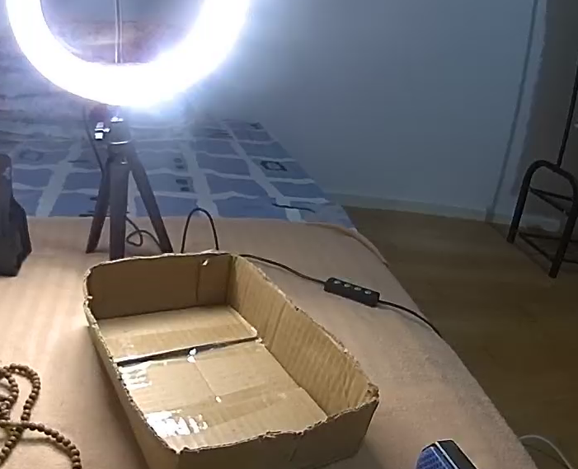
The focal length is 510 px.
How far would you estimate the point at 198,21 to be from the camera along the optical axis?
0.487 metres

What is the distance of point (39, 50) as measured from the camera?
48.1 cm

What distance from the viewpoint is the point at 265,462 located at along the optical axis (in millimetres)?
307

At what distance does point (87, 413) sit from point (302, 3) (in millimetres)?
1667

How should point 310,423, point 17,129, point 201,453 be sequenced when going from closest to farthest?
point 201,453, point 310,423, point 17,129

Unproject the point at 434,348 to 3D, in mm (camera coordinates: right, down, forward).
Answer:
(167, 123, 548)

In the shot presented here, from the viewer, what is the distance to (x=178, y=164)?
112.8 centimetres

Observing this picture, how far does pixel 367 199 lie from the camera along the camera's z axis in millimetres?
2067

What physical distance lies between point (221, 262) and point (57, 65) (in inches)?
11.17

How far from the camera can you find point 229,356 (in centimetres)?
46.1

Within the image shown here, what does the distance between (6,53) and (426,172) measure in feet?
5.350

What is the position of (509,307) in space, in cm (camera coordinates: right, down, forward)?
(69.4, 20.4, 147.0)

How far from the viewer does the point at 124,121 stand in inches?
21.14

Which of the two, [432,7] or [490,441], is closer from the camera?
[490,441]

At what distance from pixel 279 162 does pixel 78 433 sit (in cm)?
101.0

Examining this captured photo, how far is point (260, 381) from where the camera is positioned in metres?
0.436

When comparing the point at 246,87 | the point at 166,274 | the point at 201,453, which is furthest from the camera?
the point at 246,87

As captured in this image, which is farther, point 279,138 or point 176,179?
point 279,138

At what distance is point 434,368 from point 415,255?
124.5 centimetres

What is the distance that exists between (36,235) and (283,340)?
408 mm

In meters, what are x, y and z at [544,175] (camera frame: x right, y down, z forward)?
(1.129, -0.284, 2.025)

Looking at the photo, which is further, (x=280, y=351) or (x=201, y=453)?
(x=280, y=351)

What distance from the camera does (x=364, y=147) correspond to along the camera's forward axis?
197.4 centimetres
